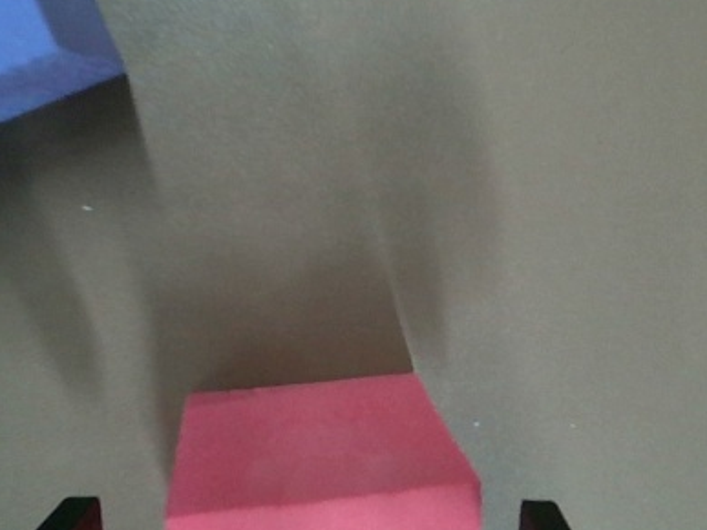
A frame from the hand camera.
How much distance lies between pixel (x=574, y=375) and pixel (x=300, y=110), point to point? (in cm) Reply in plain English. Straight line: 10.6 cm.
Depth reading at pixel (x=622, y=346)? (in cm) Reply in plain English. I'd say 20.0 cm.
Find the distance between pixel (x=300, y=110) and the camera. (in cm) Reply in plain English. About 17.5 cm.
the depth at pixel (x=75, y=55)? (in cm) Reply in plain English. That's 12.2 cm.
